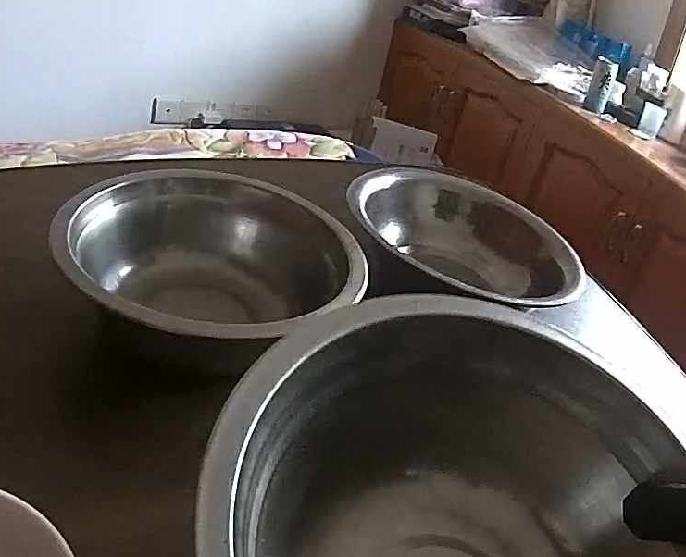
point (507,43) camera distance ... 1.8 m
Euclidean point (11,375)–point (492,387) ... 0.2 m
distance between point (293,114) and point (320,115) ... 0.1 m
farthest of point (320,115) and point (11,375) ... Point (320,115)
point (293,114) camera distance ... 2.3 m
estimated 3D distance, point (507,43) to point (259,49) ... 0.8 m
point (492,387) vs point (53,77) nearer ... Point (492,387)
